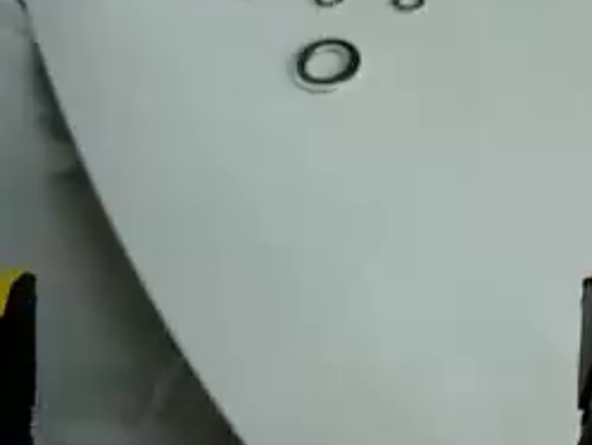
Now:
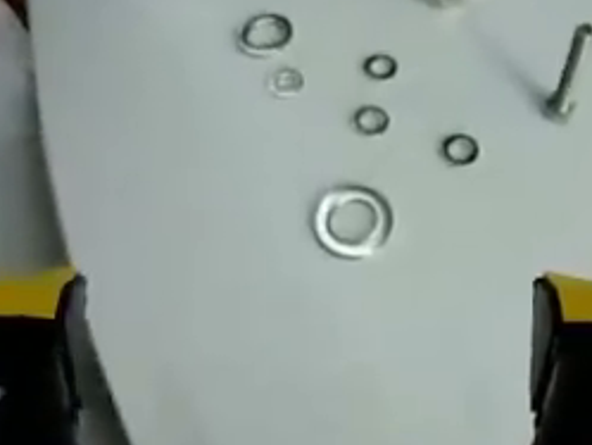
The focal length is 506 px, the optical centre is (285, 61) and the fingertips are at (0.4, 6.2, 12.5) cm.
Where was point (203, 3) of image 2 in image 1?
out of view
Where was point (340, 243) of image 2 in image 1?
[317, 82]
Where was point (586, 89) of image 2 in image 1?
out of view
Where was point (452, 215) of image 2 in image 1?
[408, 45]
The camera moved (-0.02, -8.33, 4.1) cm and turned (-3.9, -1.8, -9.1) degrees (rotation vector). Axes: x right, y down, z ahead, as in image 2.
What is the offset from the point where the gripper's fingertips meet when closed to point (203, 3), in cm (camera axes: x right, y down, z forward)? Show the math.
Match in image 1: out of view, so can't triangulate
Depth by eye ~ 34.3 cm
Right of the camera ~ -5.7 cm
Down from the camera ~ -4.0 cm
Offset = (right, down, depth) - fingertips = (-5.7, -4.0, 34.3) - (0.4, 6.2, 12.5) = (-6.1, -10.2, 21.8) cm
Between the fingers? no
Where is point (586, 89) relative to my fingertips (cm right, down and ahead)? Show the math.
Match in image 1: out of view, so can't triangulate
Depth by eye ~ 23.5 cm
Right of the camera ~ 16.0 cm
Down from the camera ~ 1.5 cm
Offset = (right, down, depth) - fingertips = (16.0, 1.5, 23.5) - (0.4, 6.2, 12.5) = (15.6, -4.7, 11.0) cm
Between the fingers? no
